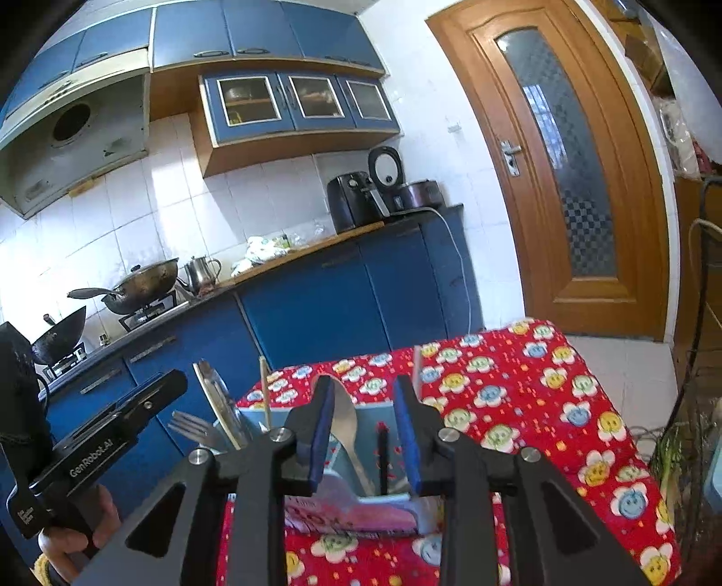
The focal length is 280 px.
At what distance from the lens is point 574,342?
110.8 centimetres

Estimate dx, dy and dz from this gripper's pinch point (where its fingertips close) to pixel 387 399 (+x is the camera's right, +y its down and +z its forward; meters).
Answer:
(0.034, 0.082, 0.238)

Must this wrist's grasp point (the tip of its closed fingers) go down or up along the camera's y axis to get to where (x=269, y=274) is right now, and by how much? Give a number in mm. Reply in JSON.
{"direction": "up", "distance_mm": 150}

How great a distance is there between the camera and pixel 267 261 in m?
0.79

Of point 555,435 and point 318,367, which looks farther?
point 318,367

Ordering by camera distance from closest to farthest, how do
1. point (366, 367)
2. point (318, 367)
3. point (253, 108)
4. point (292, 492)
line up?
1. point (292, 492)
2. point (366, 367)
3. point (318, 367)
4. point (253, 108)

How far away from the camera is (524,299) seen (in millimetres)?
1306

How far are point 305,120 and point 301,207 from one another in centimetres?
47.4

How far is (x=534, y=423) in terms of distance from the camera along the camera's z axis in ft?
0.74

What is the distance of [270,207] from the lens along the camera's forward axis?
1255 mm

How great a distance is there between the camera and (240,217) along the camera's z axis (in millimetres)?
1167

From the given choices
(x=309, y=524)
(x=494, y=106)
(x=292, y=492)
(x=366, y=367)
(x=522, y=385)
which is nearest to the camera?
(x=292, y=492)

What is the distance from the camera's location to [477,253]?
1.44m

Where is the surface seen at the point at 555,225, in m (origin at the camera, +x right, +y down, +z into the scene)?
(0.915, -0.419, 1.029)

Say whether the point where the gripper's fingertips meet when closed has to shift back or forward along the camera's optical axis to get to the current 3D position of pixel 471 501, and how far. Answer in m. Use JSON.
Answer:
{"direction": "back", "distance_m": 0.078}

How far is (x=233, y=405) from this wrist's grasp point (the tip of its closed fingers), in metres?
0.17

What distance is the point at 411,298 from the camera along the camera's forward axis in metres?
1.17

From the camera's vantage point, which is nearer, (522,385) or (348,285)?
(522,385)

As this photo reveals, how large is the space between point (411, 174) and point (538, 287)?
97.8cm

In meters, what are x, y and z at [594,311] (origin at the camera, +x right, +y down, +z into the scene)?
(1.144, -0.011, 1.006)

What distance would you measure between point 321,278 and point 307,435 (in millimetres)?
828

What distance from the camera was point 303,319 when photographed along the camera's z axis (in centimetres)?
85.0

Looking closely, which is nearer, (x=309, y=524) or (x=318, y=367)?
(x=309, y=524)

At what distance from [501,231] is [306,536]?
1.49 metres

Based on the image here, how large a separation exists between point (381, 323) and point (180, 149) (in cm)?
125.2

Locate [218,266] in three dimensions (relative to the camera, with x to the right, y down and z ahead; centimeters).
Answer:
(-60.4, -19.8, 104.6)

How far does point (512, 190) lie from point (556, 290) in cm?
54.5
